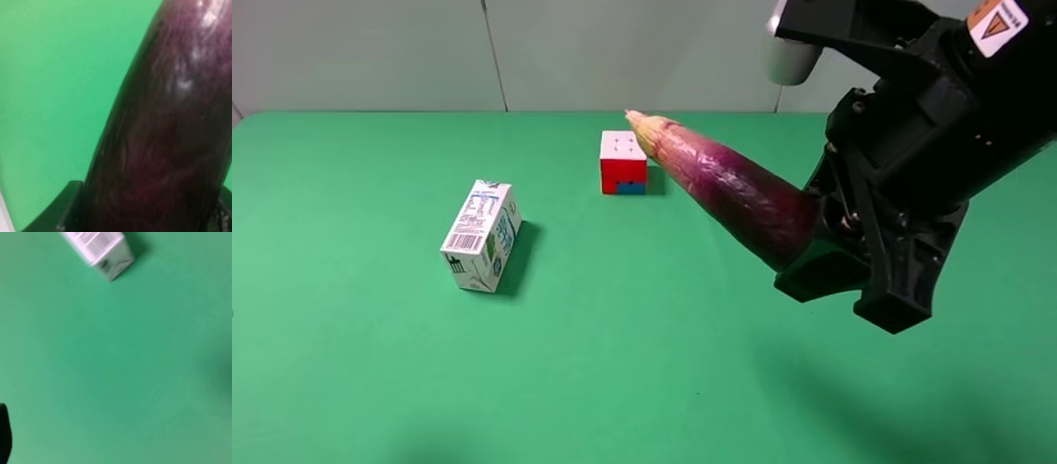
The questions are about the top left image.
How far into the scene is the point at 69,93, counting from the camera in cm?
31.7
How far from the point at 16,64 is the point at 89,8 in cm?
9.9
What's the distance from my viewpoint to the point at 7,117 in cm?
31.5
What's the distance to the point at 89,8 from the camera position in cm?
32.2
What distance separates the point at 16,64 from the camera in cm?
31.8
Estimate depth: the point at 29,106. Answer in cm.
31.6
